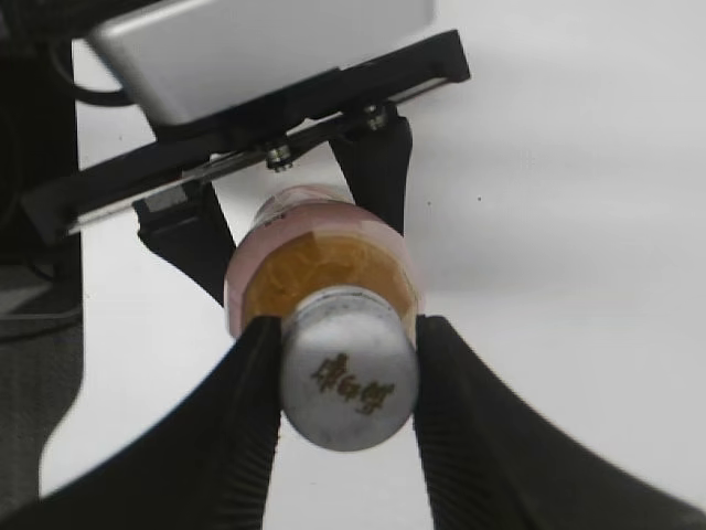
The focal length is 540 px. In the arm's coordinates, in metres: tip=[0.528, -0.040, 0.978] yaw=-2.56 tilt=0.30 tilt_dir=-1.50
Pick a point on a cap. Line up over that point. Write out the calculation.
Cap: pixel (349, 383)
Going straight down, the gripper lands at: (350, 358)
Offset right in the picture ~ -0.004 m
Offset up in the picture ~ 0.004 m
Picture right, in the arm's axes = (cos(yaw), sin(yaw)) = (cos(-2.56), sin(-2.56)) = (-0.836, -0.549)
Picture up, in the arm's axes = (-sin(yaw), cos(yaw)) = (0.549, -0.836)
Move = offset right * picture right + offset up * picture up = -0.004 * (-0.836, -0.549) + 0.004 * (0.549, -0.836) = (0.006, -0.001) m
New position = tip + move = (0.528, -0.040) + (0.006, -0.001) = (0.534, -0.041) m
Distance to move = sqrt(0.006**2 + (-0.001)**2) = 0.006 m
Lined up before the move (within 0.02 m)? 0.006 < 0.02, so yes
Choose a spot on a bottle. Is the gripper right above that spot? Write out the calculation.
Bottle: pixel (320, 264)
Going straight down, the gripper lands at: (350, 358)
Offset right in the picture ~ -0.005 m
Offset up in the picture ~ 0.019 m
Picture right, in the arm's axes = (cos(yaw), sin(yaw)) = (cos(-2.56), sin(-2.56)) = (-0.836, -0.549)
Picture up, in the arm's axes = (-sin(yaw), cos(yaw)) = (0.549, -0.836)
Move = offset right * picture right + offset up * picture up = -0.005 * (-0.836, -0.549) + 0.019 * (0.549, -0.836) = (0.015, -0.013) m
New position = tip + move = (0.528, -0.040) + (0.015, -0.013) = (0.543, -0.053) m
Distance to move = sqrt(0.015**2 + (-0.013)**2) = 0.01985 m
Lined up (within 0.02 m)? 0.01985 < 0.02, so yes
